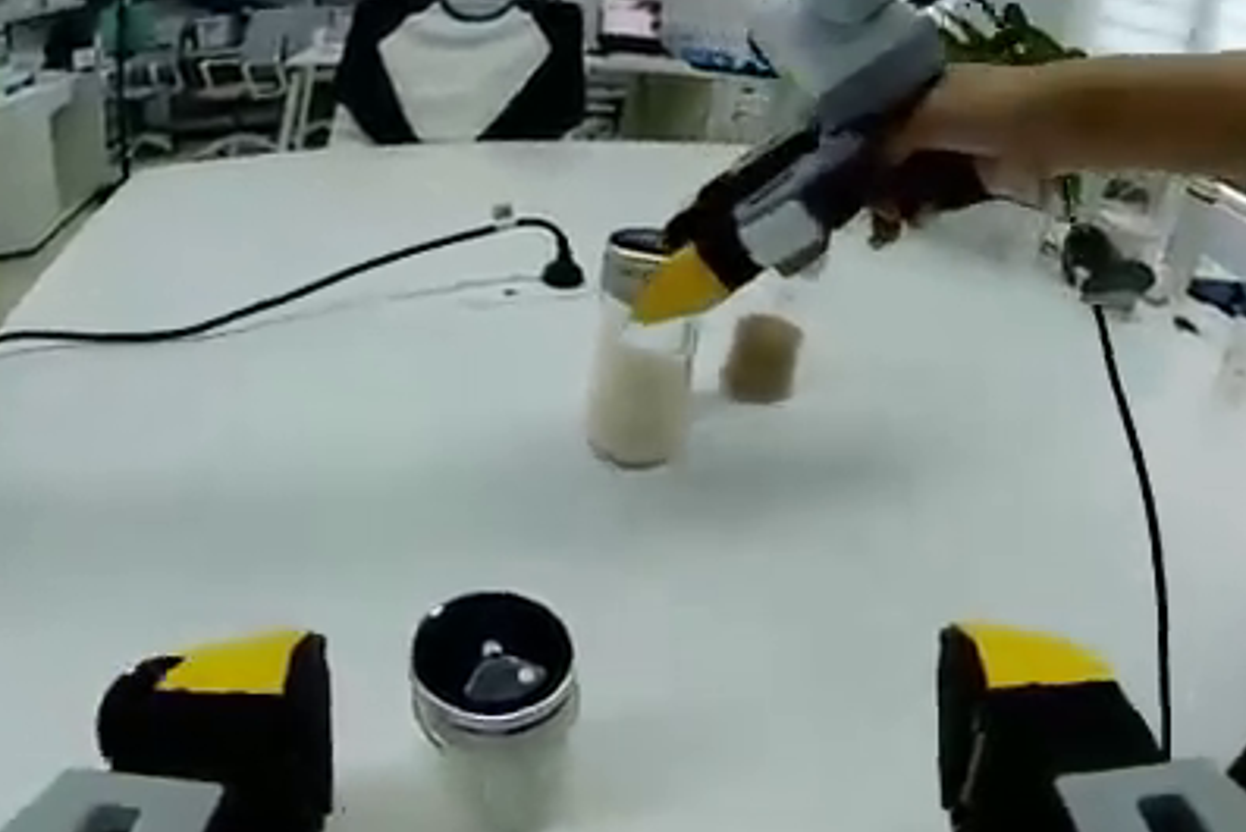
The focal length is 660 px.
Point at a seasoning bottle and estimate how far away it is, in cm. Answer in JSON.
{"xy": [641, 368], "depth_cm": 34.9}
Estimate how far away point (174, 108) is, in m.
3.418
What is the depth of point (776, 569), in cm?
31.1
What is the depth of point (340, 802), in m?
0.176
